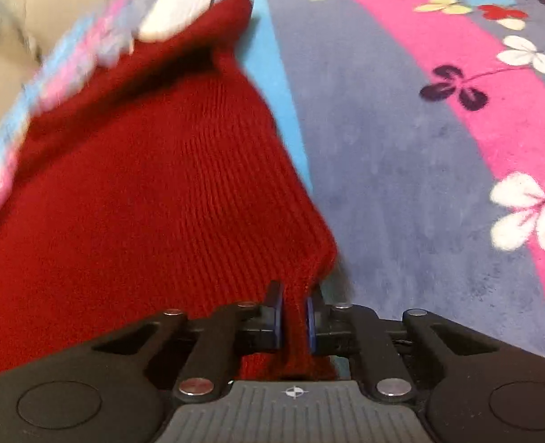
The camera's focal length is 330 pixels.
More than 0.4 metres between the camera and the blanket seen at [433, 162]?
no
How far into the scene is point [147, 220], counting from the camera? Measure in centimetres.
Approximately 26.1 centimetres.
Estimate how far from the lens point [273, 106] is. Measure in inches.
Roughly 11.6 inches from the viewpoint.
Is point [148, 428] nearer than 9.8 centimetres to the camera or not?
yes
